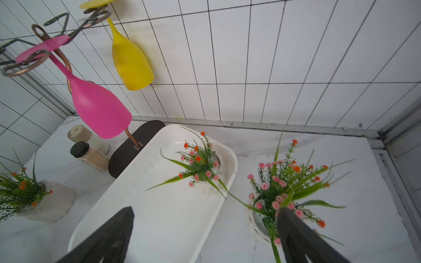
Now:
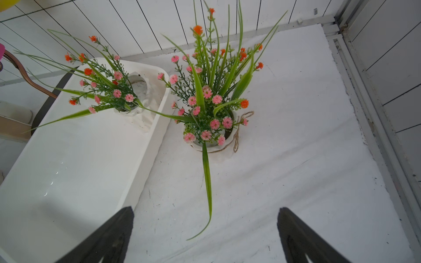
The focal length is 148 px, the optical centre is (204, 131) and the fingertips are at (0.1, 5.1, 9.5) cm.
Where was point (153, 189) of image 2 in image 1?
[205, 255]
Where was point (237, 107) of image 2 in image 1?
[313, 222]
